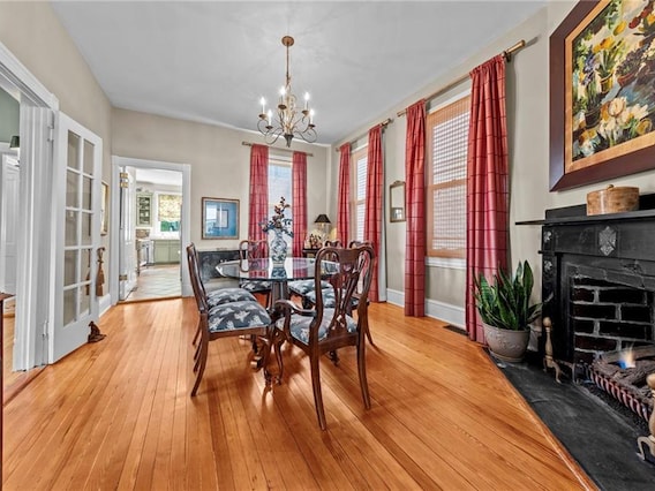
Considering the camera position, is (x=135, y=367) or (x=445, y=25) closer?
(x=135, y=367)

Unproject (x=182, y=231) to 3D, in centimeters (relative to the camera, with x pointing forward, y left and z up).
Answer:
(439, 241, 24)

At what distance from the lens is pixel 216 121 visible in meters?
4.47

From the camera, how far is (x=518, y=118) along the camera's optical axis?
2630mm

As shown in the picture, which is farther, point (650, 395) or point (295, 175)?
point (295, 175)

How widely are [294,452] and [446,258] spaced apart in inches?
107

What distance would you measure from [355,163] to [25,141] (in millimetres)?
4181

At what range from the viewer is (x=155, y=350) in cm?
235

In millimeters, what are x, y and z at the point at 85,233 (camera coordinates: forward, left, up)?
(2589, 2411, 121)

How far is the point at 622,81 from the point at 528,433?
6.74 ft

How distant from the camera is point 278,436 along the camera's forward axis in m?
1.39

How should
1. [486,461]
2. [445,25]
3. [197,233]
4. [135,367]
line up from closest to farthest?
1. [486,461]
2. [135,367]
3. [445,25]
4. [197,233]

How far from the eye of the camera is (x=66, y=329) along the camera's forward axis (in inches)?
85.8

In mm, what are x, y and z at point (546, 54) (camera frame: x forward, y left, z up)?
(2395, -1808, 1592)

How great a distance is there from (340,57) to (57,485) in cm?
376

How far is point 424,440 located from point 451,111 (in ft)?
10.7

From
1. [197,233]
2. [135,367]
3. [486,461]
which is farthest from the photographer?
[197,233]

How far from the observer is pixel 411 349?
8.34 feet

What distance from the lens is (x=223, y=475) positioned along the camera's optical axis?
1.14m

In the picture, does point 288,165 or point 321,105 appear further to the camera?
point 288,165

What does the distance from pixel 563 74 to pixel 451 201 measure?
143 centimetres

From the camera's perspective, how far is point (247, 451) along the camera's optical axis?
128 cm

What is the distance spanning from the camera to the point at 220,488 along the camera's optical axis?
3.56ft
